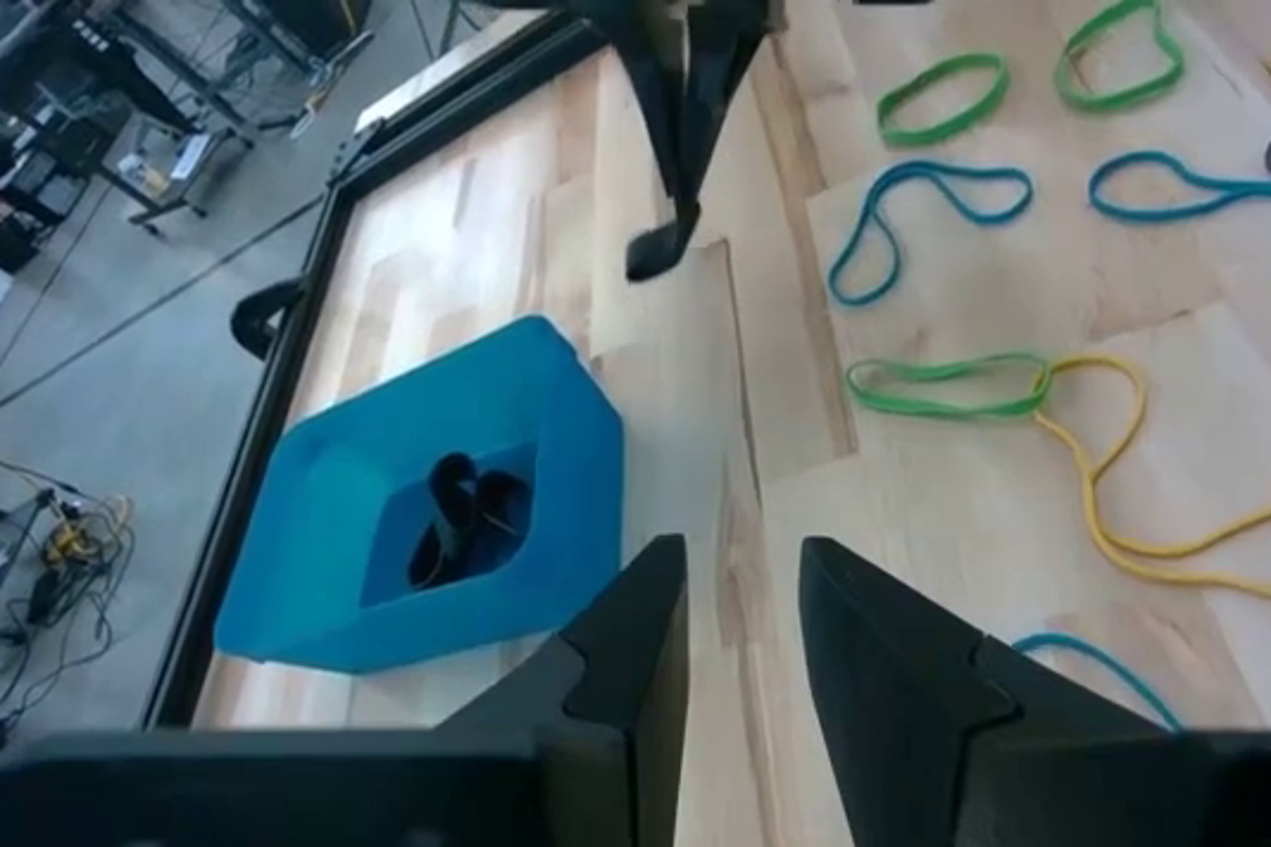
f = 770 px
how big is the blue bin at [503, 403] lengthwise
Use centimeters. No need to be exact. 20cm
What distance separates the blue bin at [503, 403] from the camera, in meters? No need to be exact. 0.38m
